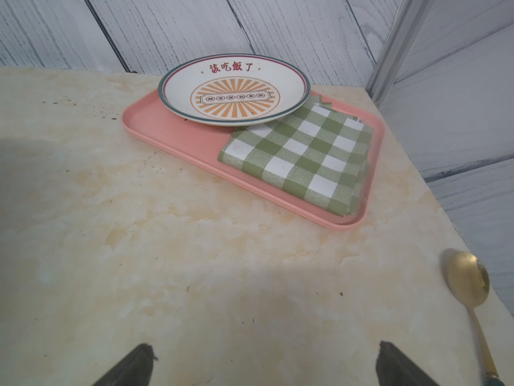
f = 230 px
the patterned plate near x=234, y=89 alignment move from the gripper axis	left by 5.1 cm, up by 9.1 cm
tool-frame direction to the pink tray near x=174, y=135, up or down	up
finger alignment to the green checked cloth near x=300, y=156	right by 3.6 cm, up by 2.7 cm
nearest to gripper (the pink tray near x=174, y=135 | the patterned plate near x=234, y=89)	the pink tray
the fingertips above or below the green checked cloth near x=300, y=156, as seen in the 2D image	below
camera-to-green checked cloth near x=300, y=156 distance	26.1 cm
